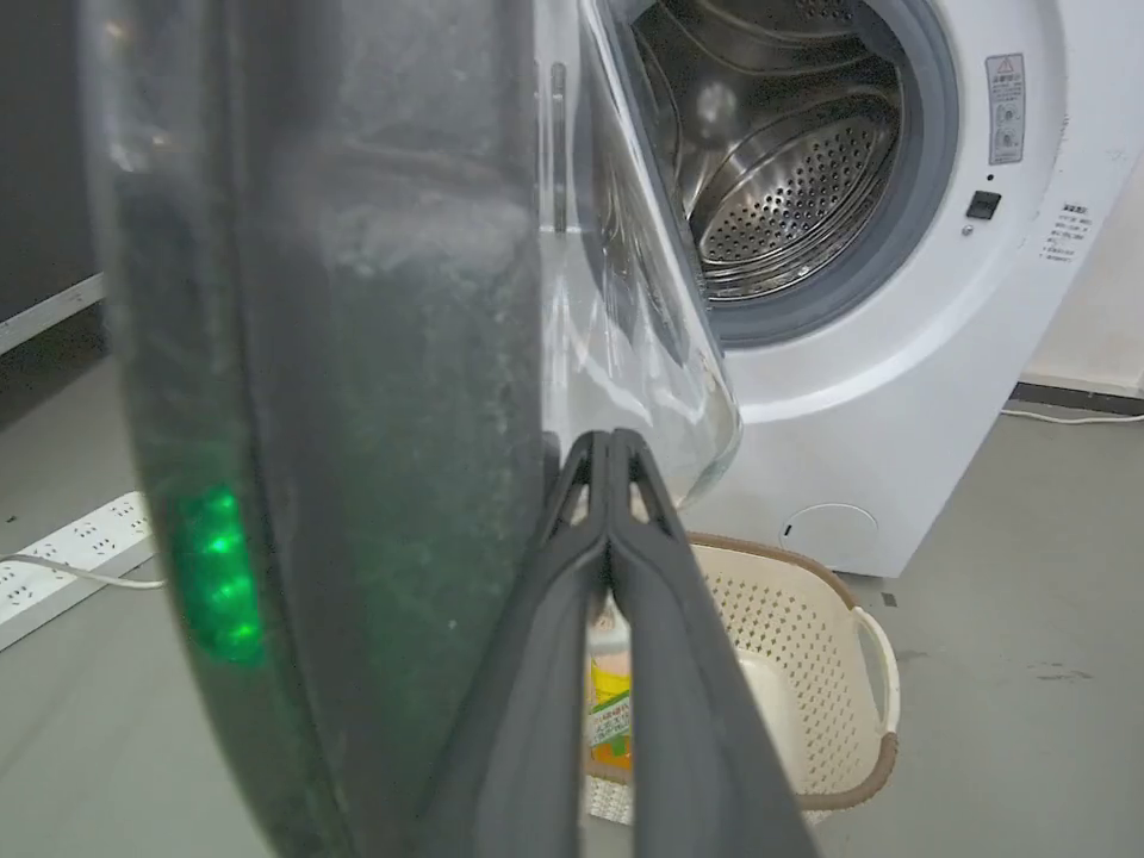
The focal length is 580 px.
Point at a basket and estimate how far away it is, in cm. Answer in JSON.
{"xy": [790, 615], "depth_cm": 60.2}
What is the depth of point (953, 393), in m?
0.559
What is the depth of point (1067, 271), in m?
0.479
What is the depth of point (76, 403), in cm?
91.0
